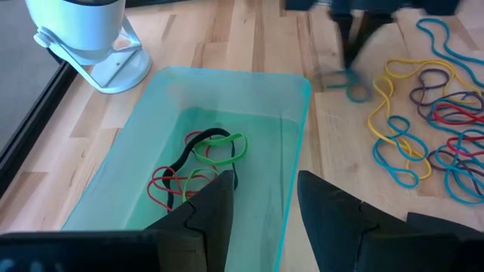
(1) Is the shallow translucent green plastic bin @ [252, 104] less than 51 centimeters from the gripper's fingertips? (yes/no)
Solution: yes
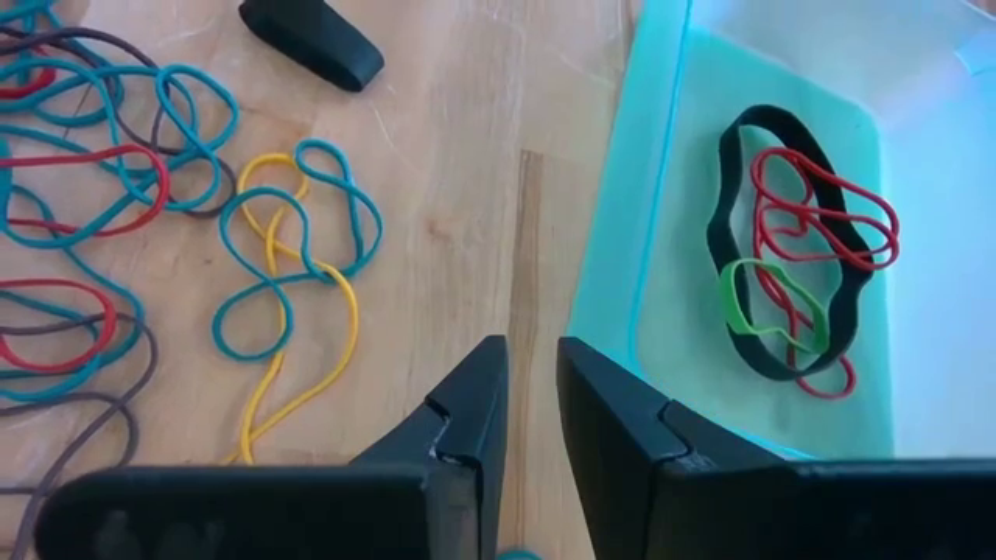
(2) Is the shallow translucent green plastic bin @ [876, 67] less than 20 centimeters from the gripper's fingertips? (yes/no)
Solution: no
